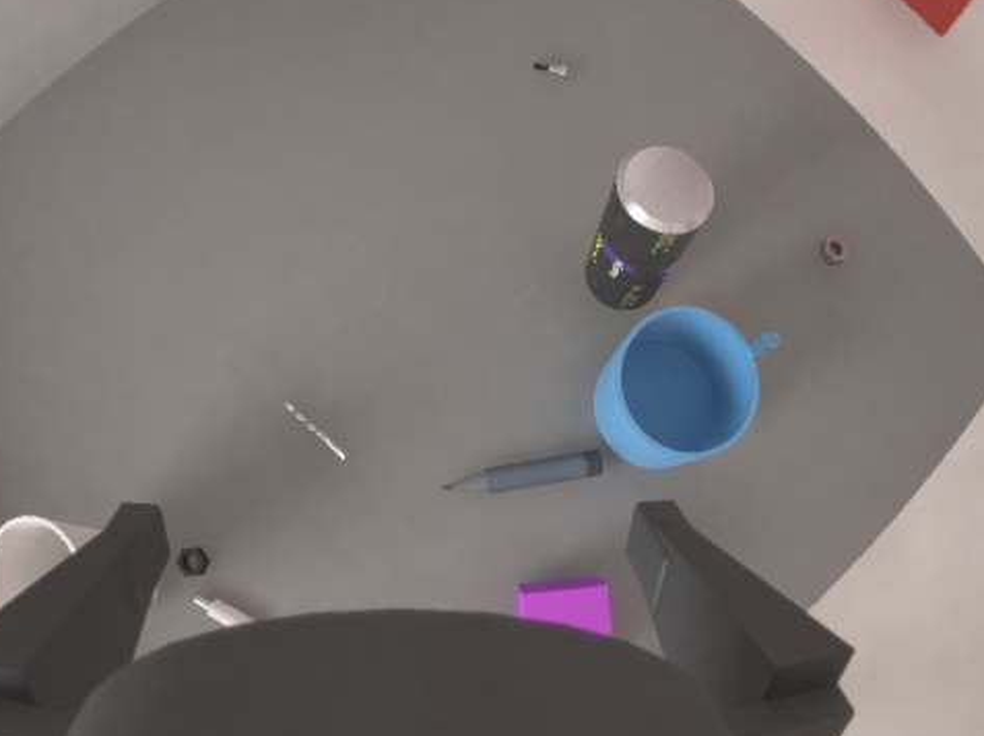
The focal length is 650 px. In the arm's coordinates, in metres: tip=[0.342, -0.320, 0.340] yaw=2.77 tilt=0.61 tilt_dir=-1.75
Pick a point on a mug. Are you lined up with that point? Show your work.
Mug: at (679, 388)
Where the gripper would land, going straight down: (462, 521)
Offset right in the picture ≈ 0.149 m
Offset up in the picture ≈ 0.081 m
Picture right, in the arm's axes = (cos(yaw), sin(yaw)) = (cos(2.77), sin(2.77)) = (-0.932, 0.363)
Picture up, in the arm's axes = (-sin(yaw), cos(yaw)) = (-0.363, -0.932)
Move = offset right × picture right + offset up × picture up = 0.149 × (-0.932, 0.363) + 0.081 × (-0.363, -0.932) = (-0.168, -0.021) m
New position = tip + move = (0.342, -0.320) + (-0.168, -0.021) = (0.174, -0.341) m
Length of the move = √((-0.168)² + (-0.021)²) = 0.169 m
Lined up (within 0.02 m)? 0.169 ≥ 0.02, so no
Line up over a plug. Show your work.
Plug: at (221, 611)
Where the gripper would land, going straight down: (462, 521)
Offset right in the picture ≈ -0.159 m
Offset up in the picture ≈ -0.063 m
Picture right, in the arm's axes = (cos(yaw), sin(yaw)) = (cos(2.77), sin(2.77)) = (-0.932, 0.363)
Picture up, in the arm's axes = (-sin(yaw), cos(yaw)) = (-0.363, -0.932)
Move = offset right × picture right + offset up × picture up = -0.159 × (-0.932, 0.363) + (-0.063) × (-0.363, -0.932) = (0.171, 0.001) m
New position = tip + move = (0.342, -0.320) + (0.171, 0.001) = (0.513, -0.319) m
Length of the move = √(0.171² + 0.001²) = 0.171 m
Lined up to begin with (within 0.02 m)? 0.171 ≥ 0.02, so no
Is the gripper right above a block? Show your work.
Block: at (568, 603)
Where the gripper would land, going straight down: (462, 521)
Offset right in the picture ≈ 0.062 m
Offset up in the picture ≈ -0.049 m
Picture right, in the arm's axes = (cos(yaw), sin(yaw)) = (cos(2.77), sin(2.77)) = (-0.932, 0.363)
Picture up, in the arm's axes = (-sin(yaw), cos(yaw)) = (-0.363, -0.932)
Move = offset right × picture right + offset up × picture up = 0.062 × (-0.932, 0.363) + (-0.049) × (-0.363, -0.932) = (-0.040, 0.068) m
New position = tip + move = (0.342, -0.320) + (-0.040, 0.068) = (0.302, -0.252) m
Length of the move = √((-0.040)² + 0.068²) = 0.079 m
Lined up (within 0.02 m)? 0.079 ≥ 0.02, so no
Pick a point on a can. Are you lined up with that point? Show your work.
Can: at (646, 225)
Where the gripper would land, going straight down: (462, 521)
Offset right in the picture ≈ 0.102 m
Offset up in the picture ≈ 0.140 m
Picture right, in the arm's axes = (cos(yaw), sin(yaw)) = (cos(2.77), sin(2.77)) = (-0.932, 0.363)
Picture up, in the arm's axes = (-sin(yaw), cos(yaw)) = (-0.363, -0.932)
Move = offset right × picture right + offset up × picture up = 0.102 × (-0.932, 0.363) + 0.140 × (-0.363, -0.932) = (-0.146, -0.093) m
New position = tip + move = (0.342, -0.320) + (-0.146, -0.093) = (0.196, -0.413) m
Length of the move = √((-0.146)² + (-0.093)²) = 0.173 m
Lined up (within 0.02 m)? 0.173 ≥ 0.02, so no
